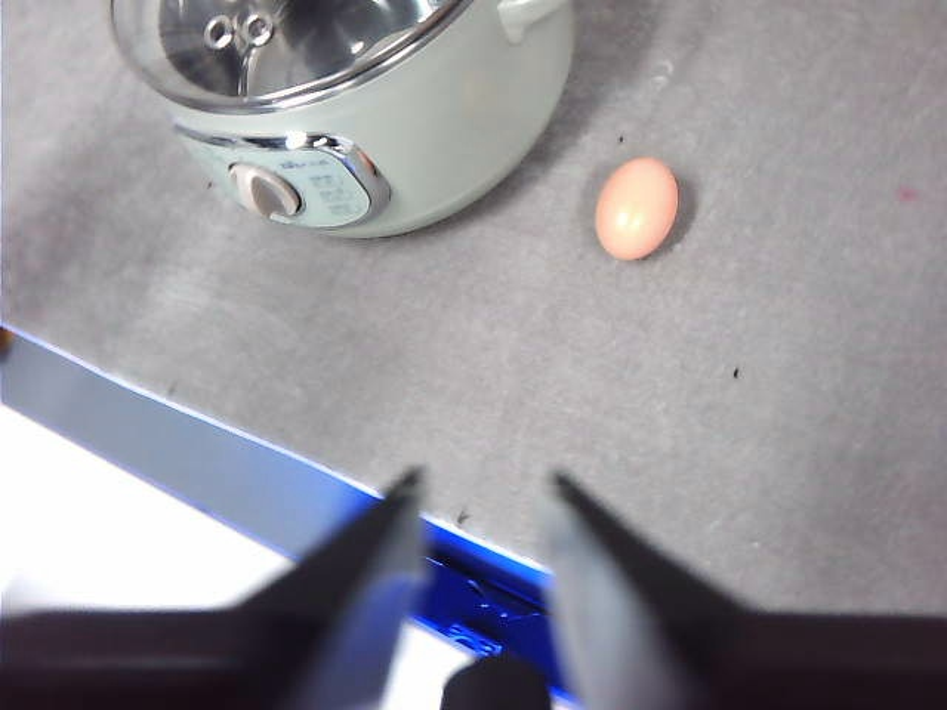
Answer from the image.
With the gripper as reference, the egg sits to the right.
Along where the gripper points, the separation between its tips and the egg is 24.5 centimeters.
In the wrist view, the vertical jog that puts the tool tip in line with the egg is 1.6 centimeters up.
